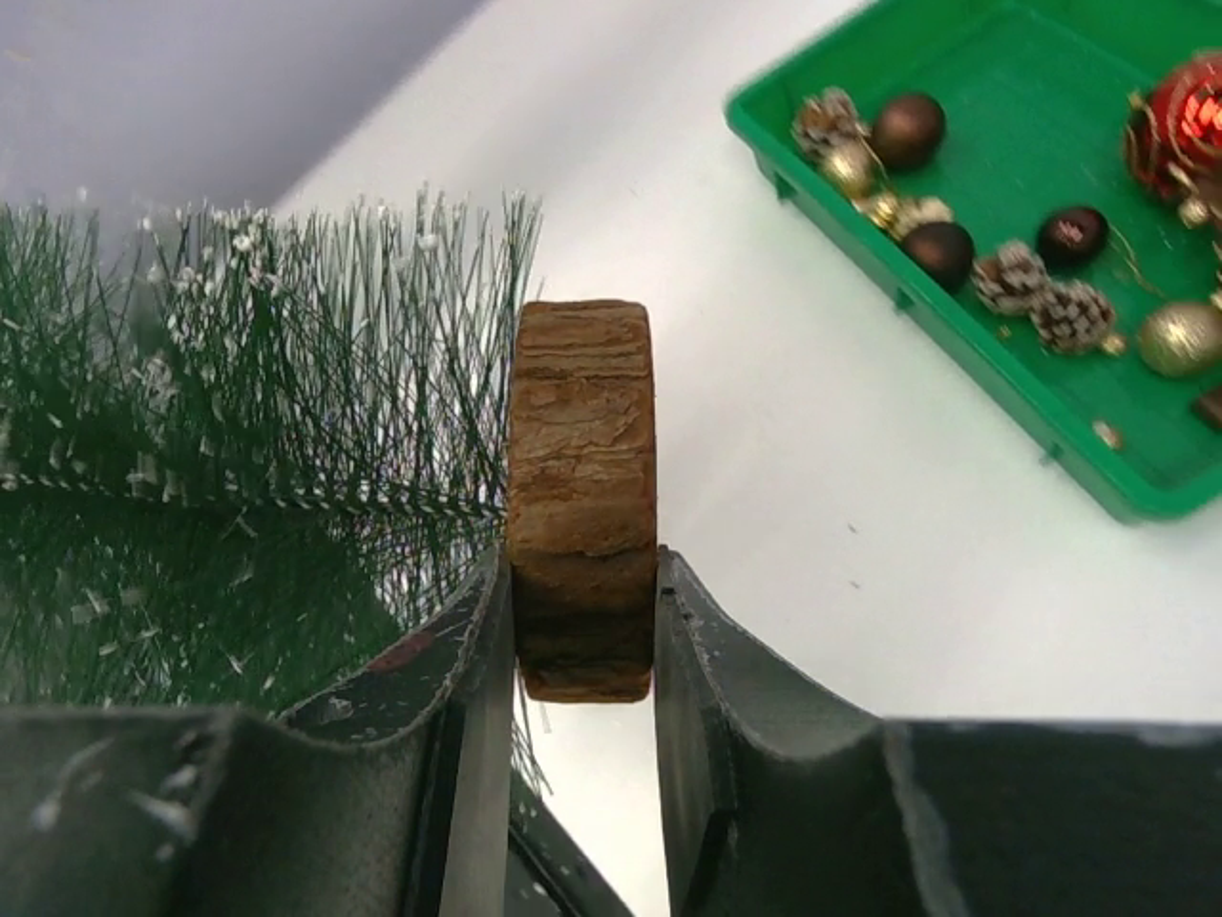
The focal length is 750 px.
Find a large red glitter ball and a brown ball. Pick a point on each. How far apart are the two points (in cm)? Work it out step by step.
Large red glitter ball: at (1173, 128), depth ≈ 39.0 cm
Brown ball: at (909, 125), depth ≈ 47.2 cm
Difference in the image plane ≈ 11.3 cm
Depth difference = 47.2 - 39.0 = 8.2 cm
Total distance = √(difference in the image plane² + depth difference²) = √(11.3² + 8.2²) = 14.0 cm
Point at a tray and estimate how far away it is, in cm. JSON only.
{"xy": [1033, 77], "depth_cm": 50.0}
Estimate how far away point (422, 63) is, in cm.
81.5
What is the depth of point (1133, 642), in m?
0.36
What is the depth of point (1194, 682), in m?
0.34
